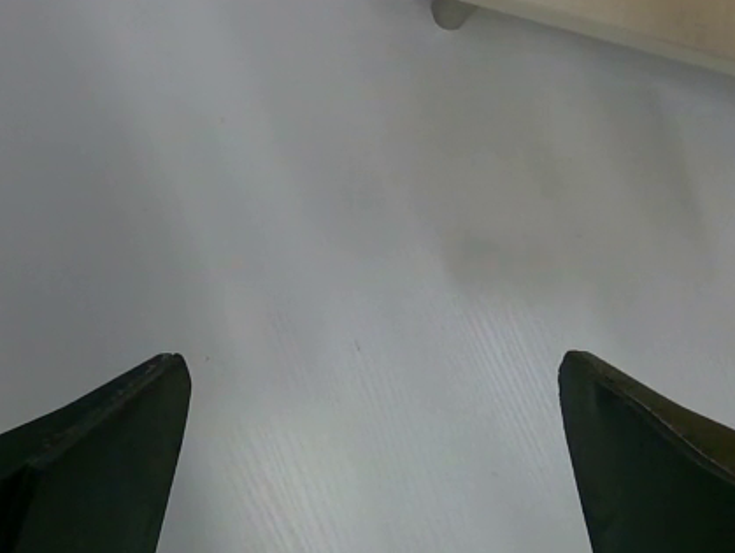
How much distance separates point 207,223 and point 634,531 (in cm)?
32.1

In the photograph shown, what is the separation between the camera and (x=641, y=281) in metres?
0.454

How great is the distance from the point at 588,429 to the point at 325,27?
344 mm

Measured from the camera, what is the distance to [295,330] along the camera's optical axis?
1.304 feet

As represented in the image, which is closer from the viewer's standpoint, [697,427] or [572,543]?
[697,427]

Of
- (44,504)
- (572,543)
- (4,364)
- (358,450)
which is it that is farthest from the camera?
(572,543)

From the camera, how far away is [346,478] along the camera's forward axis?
1.306 ft

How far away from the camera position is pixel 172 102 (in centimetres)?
39.0

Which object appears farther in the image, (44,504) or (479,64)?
(479,64)

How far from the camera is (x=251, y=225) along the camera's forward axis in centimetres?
39.6

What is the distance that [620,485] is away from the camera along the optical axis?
112 millimetres

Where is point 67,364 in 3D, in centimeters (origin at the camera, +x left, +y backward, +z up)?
(16.2, -36.8, -4.7)

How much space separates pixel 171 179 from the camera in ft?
1.270

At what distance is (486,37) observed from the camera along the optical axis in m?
0.440

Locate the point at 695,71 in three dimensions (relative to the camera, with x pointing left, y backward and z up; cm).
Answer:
(-22.9, -47.6, 14.3)

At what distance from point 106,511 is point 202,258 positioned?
0.959 ft

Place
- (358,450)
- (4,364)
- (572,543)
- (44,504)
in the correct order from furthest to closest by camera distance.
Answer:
(572,543)
(358,450)
(4,364)
(44,504)

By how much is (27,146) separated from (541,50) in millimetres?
318

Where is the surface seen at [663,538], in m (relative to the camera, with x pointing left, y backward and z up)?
(-0.042, -0.095, -0.037)

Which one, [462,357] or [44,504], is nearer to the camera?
[44,504]

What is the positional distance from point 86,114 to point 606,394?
345 mm

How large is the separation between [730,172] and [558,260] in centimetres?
15.0

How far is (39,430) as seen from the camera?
9.9 cm
